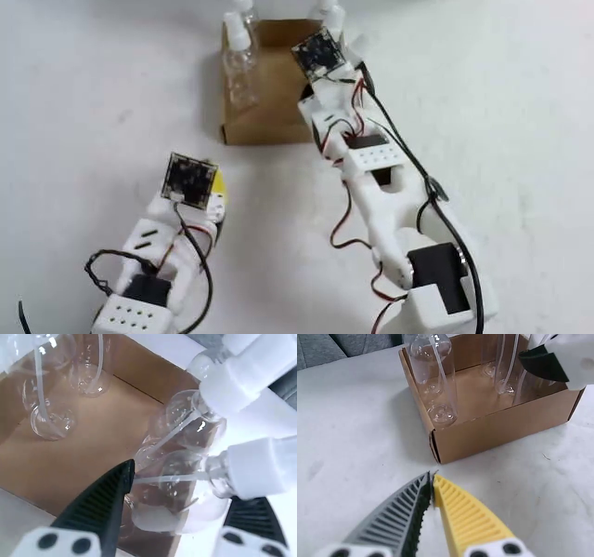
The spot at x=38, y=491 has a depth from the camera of 17.4 cm.
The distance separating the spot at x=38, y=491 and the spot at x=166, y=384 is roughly 16.1 cm.
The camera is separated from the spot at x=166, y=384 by 22.9 cm.
